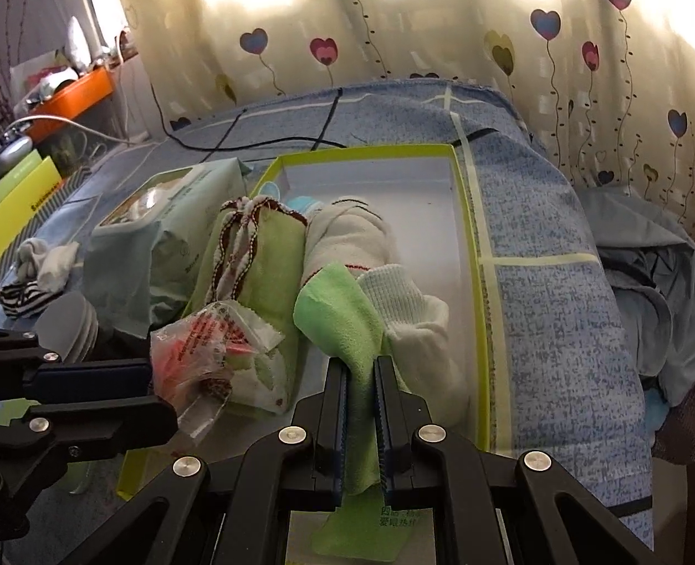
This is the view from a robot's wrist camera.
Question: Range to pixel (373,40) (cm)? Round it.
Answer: Maybe 46 cm.

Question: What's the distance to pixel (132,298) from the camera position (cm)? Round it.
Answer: Pixel (132,298) sits about 18 cm away.

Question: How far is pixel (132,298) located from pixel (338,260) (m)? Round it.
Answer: About 0.13 m, straight-line.

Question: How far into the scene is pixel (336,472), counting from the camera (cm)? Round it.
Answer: The depth is 7 cm.

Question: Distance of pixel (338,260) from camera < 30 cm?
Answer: yes

